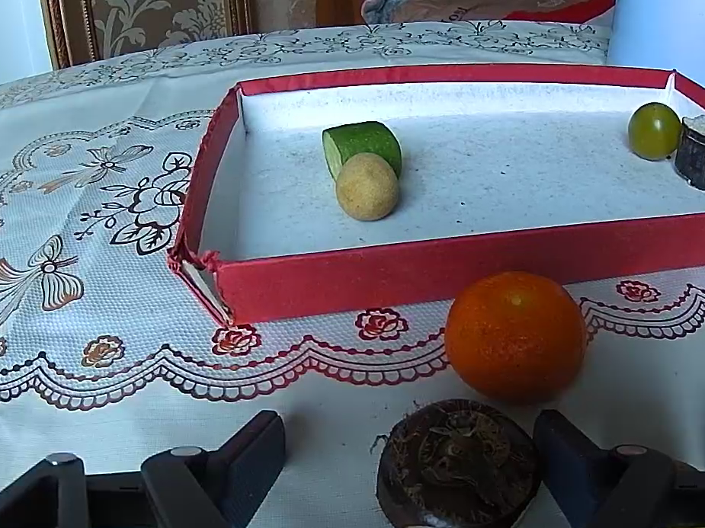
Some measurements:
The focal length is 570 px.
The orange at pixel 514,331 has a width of 4.4 centimeters.
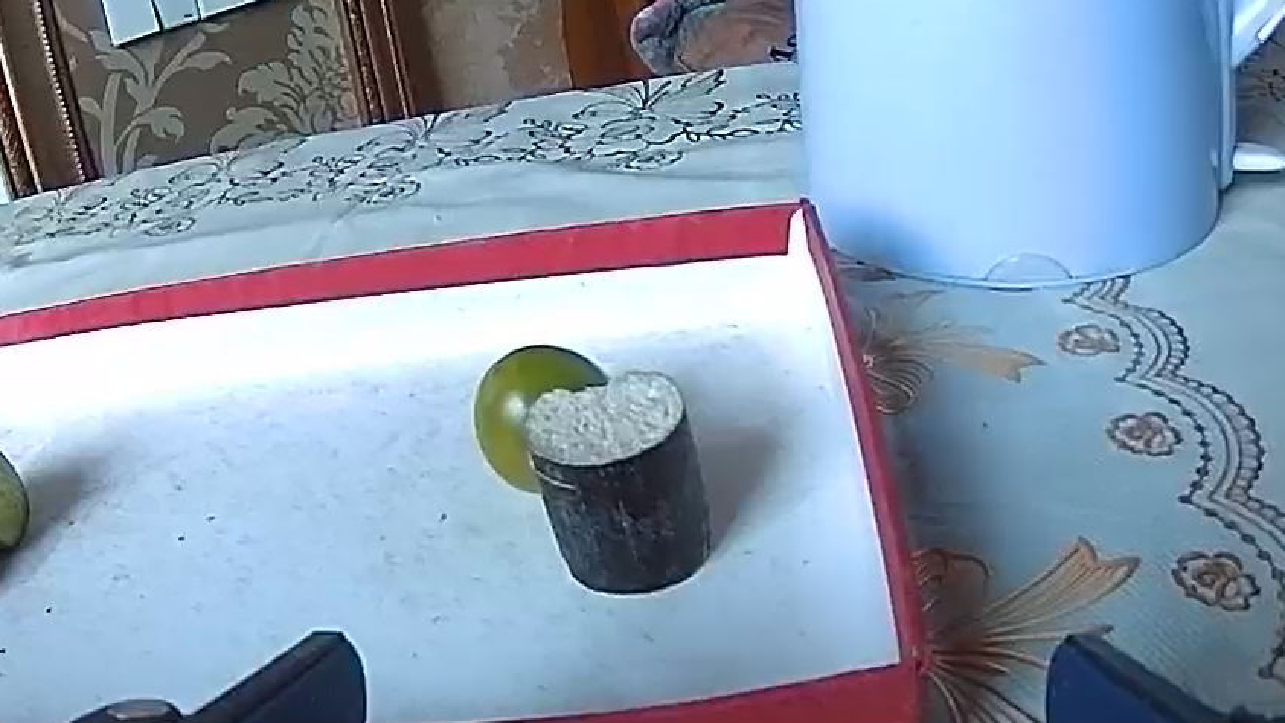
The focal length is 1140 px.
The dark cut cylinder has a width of 3.2 centimeters.
